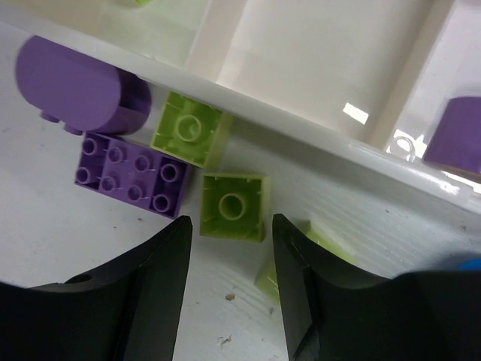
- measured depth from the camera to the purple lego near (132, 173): 0.16 m
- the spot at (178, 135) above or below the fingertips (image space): above
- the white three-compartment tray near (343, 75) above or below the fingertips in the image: above
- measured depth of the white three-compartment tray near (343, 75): 0.15 m
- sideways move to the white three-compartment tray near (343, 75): right by 0.06 m
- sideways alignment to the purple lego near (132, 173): left by 0.05 m
